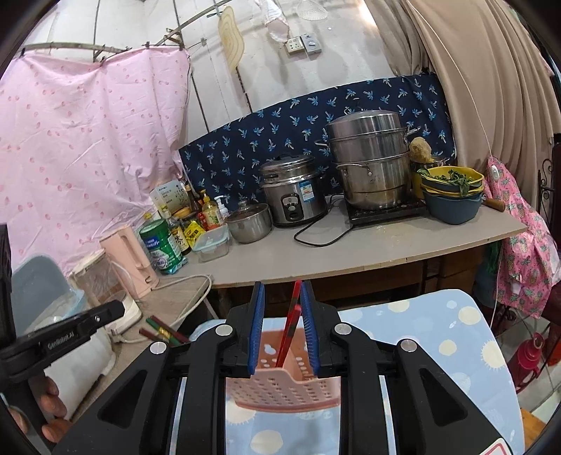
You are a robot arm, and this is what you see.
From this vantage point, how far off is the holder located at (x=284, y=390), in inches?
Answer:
The depth is 9.1 inches.
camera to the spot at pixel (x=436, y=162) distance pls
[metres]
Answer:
Its depth is about 0.653 metres.
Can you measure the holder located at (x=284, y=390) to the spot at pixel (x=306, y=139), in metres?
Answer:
~0.978 metres
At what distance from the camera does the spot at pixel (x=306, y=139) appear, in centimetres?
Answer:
About 94.9 centimetres from the camera.
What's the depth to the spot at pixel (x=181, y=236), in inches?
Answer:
It's roughly 36.2 inches from the lens.
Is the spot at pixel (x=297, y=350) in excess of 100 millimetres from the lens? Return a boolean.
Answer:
True
